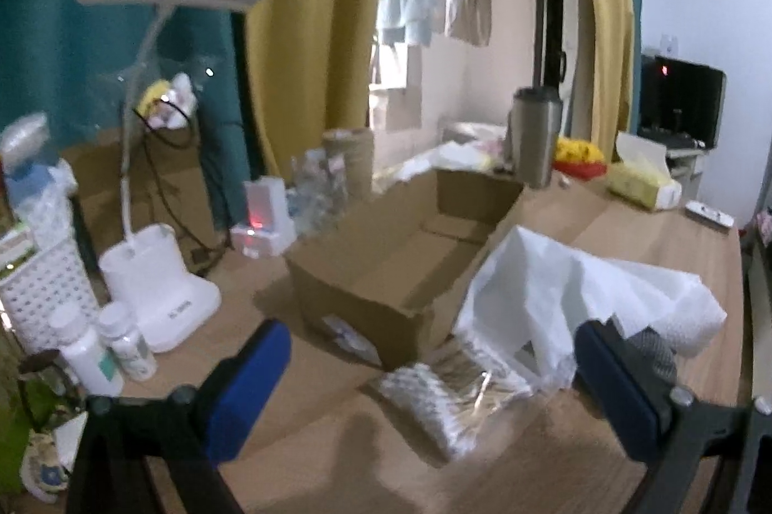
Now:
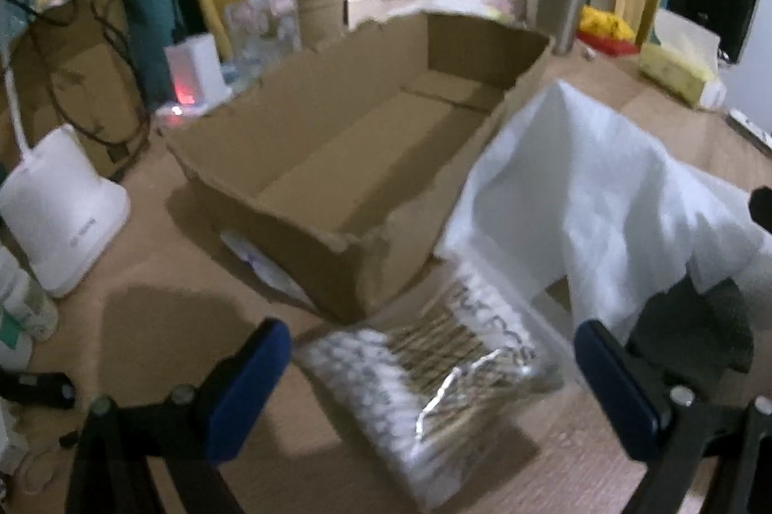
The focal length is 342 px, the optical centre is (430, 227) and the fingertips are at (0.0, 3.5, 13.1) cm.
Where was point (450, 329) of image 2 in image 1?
[465, 363]
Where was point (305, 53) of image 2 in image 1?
[359, 204]
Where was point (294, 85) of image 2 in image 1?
[355, 227]
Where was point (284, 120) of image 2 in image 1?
[348, 250]
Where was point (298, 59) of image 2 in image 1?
[358, 209]
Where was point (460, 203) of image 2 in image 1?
[465, 302]
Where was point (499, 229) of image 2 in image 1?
[488, 316]
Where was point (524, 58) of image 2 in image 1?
[506, 202]
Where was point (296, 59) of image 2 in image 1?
[356, 209]
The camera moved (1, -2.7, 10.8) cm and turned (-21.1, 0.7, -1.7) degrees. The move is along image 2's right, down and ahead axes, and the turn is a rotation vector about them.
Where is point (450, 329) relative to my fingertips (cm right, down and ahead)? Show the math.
In image 1: (465, 363)
Lens distortion: too large to triangulate
Estimated depth ≈ 11.1 cm
Right of the camera = (x - centre x) × depth / focal length = (450 - 430) × 11.1 / 342 = 0.6 cm
Down from the camera = (y - centre y) × depth / focal length = (329 - 227) × 11.1 / 342 = 3.3 cm
From the fingertips = (right, down, depth) - fingertips = (0.6, 3.3, 11.1) - (0.0, 3.5, 13.1) = (0.6, -0.2, -2.0) cm
Between the fingers? yes
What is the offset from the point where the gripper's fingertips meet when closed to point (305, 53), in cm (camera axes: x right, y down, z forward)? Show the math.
In image 1: (359, 204)
Lens distortion: too large to triangulate
Estimated depth ≈ 18.1 cm
Right of the camera ≈ -7.8 cm
Down from the camera ≈ -10.8 cm
From the fingertips = (right, down, depth) - fingertips = (-7.8, -10.8, 18.1) - (0.0, 3.5, 13.1) = (-7.8, -14.3, 5.0) cm
Between the fingers? no
